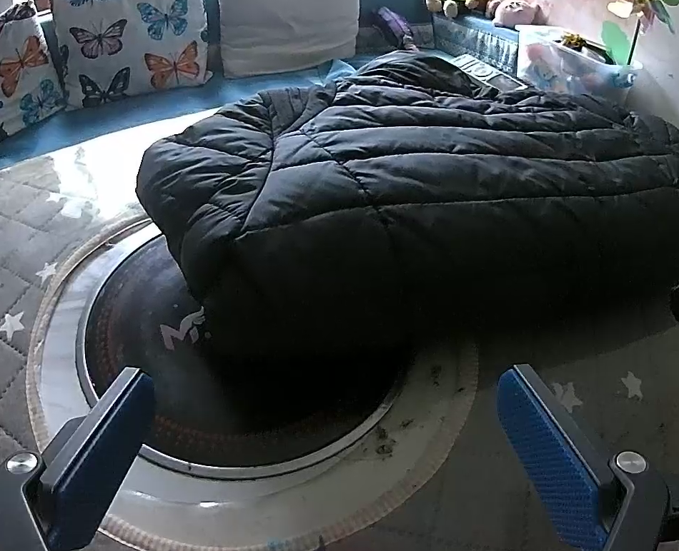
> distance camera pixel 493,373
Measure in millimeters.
290 mm.
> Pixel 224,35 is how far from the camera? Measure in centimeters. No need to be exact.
168 cm.
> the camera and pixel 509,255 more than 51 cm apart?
No.
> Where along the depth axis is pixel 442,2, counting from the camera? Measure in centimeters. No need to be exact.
203 cm.
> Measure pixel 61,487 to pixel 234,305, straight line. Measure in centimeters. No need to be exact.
18 cm.
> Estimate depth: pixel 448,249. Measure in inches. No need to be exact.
10 in.
